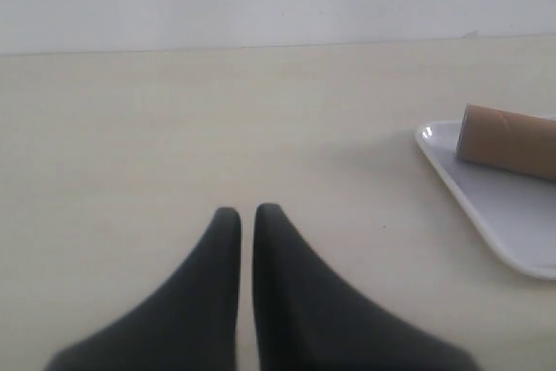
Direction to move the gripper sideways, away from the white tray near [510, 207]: left.
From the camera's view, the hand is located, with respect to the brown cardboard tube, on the left.
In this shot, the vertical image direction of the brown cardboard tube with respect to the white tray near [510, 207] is up.
